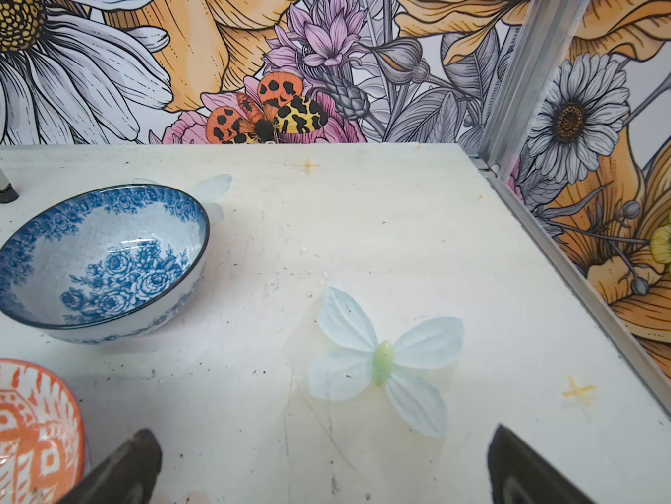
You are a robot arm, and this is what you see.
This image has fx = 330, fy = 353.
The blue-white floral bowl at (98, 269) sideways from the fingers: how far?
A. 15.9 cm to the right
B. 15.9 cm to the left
B. 15.9 cm to the left
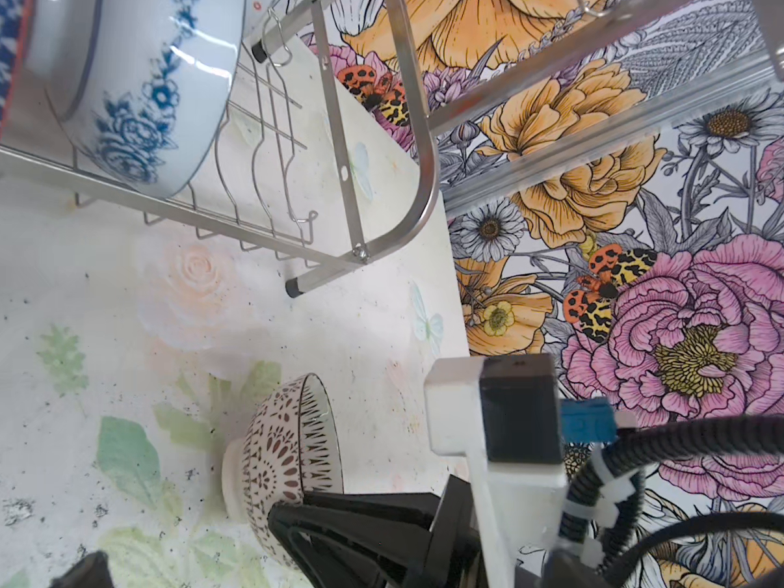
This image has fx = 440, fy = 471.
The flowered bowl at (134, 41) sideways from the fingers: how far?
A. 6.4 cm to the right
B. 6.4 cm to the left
B. 6.4 cm to the left
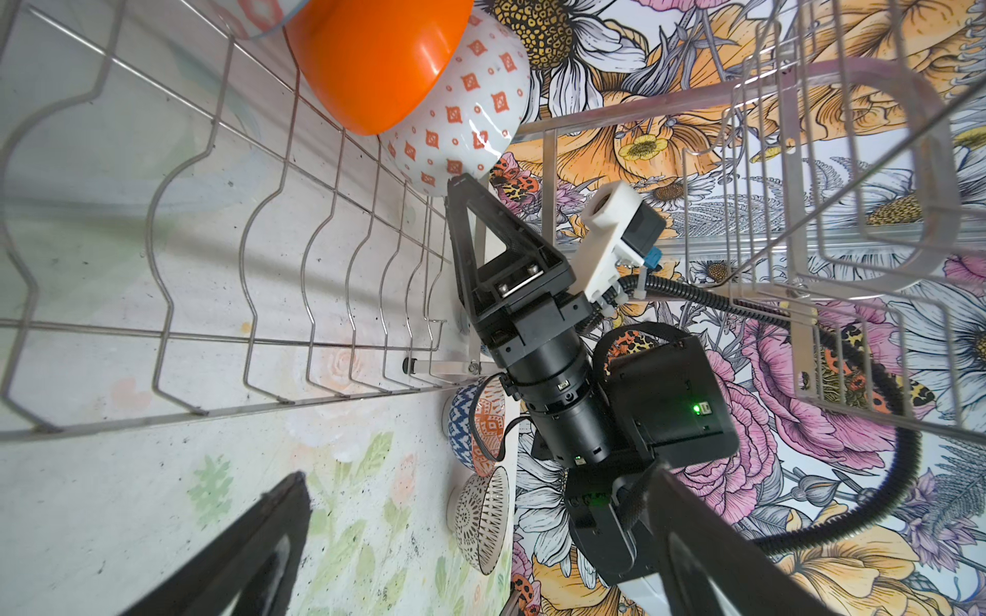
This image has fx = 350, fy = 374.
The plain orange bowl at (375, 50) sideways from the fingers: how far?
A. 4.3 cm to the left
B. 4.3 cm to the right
A. 4.3 cm to the left
